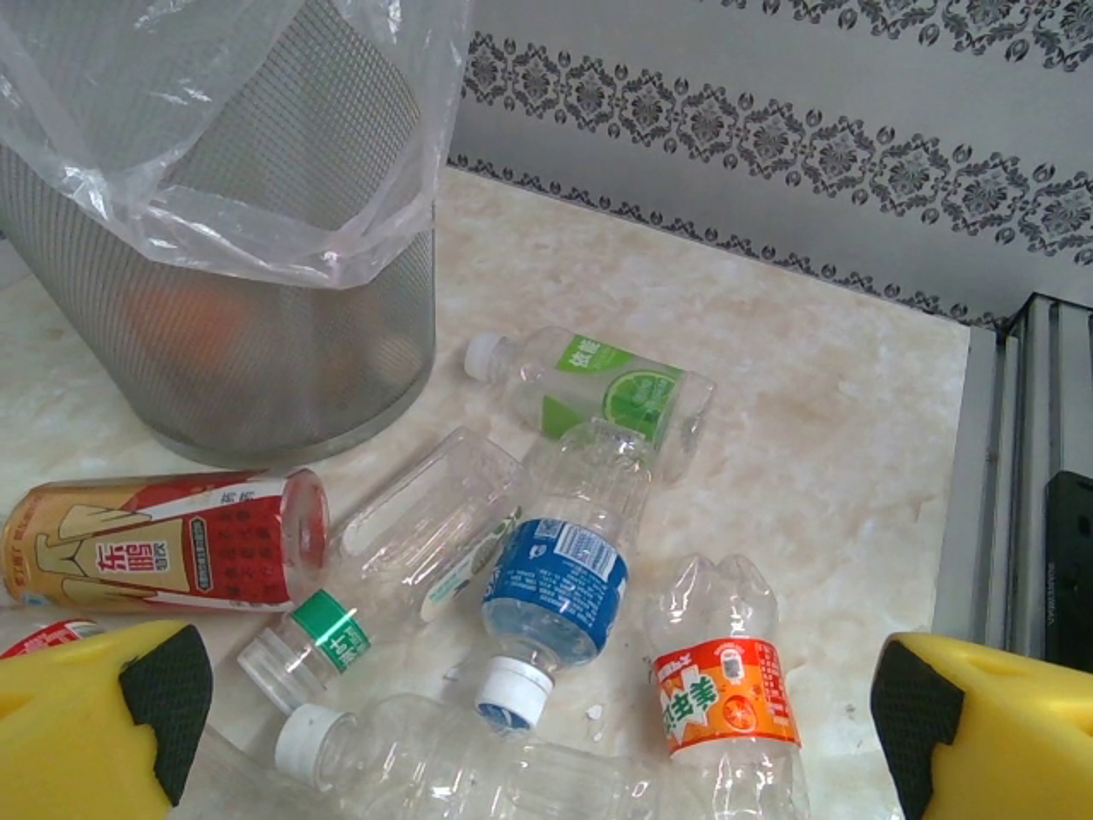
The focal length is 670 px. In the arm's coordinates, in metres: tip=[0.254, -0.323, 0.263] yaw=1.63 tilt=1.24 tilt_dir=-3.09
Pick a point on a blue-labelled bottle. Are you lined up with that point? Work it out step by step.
Blue-labelled bottle: at (552, 602)
Spot straight below the gripper: below the image
Offset right in the image ≈ 0.014 m
Offset up in the image ≈ 0.112 m
Image right, in the arm's axes = (cos(yaw), sin(yaw)) = (cos(1.63), sin(1.63)) = (-0.059, 0.998)
Image up, in the arm's axes = (-sin(yaw), cos(yaw)) = (-0.998, -0.059)
Move = offset right × image right + offset up × image up = 0.014 × (-0.059, 0.998) + 0.112 × (-0.998, -0.059) = (-0.113, 0.007) m
New position = tip + move = (0.254, -0.323) + (-0.113, 0.007) = (0.141, -0.316) m
Distance to move = √((-0.113)² + 0.007²) = 0.113 m
Lined up (within 0.02 m)? 0.113 ≥ 0.02, so no
